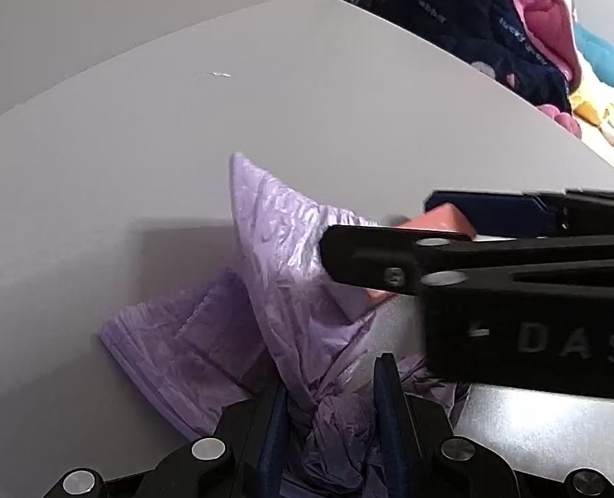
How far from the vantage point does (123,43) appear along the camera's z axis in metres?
0.22

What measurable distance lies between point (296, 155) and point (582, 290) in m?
0.16

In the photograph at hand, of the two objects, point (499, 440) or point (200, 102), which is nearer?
point (499, 440)

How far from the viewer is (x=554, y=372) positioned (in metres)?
0.06

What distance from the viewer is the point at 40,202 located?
146 millimetres

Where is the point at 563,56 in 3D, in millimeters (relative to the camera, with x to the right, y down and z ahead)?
(325, -258, 436)

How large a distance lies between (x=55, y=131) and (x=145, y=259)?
0.297 feet

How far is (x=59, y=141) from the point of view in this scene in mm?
168

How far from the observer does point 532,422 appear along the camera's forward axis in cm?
14.1

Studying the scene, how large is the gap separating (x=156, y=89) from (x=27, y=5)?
0.286 ft

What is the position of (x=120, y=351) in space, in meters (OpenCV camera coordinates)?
(-0.057, 0.030, 0.117)

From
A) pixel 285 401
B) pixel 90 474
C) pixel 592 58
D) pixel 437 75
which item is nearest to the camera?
pixel 90 474

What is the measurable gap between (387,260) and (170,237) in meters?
0.08

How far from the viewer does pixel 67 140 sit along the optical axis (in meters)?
0.17

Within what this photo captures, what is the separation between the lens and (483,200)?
16.3 cm

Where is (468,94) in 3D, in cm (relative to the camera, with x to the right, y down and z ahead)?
(12.4, -12.3, 30.1)

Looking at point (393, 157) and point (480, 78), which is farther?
point (480, 78)

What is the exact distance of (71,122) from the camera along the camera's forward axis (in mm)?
177

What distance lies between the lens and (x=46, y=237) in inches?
5.42

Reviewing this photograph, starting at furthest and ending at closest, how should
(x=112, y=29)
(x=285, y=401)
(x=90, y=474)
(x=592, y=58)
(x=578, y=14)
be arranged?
(x=578, y=14) → (x=592, y=58) → (x=112, y=29) → (x=285, y=401) → (x=90, y=474)

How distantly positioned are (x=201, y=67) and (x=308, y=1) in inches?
6.92

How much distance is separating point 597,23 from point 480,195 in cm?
286.4

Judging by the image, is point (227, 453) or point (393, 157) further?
point (393, 157)
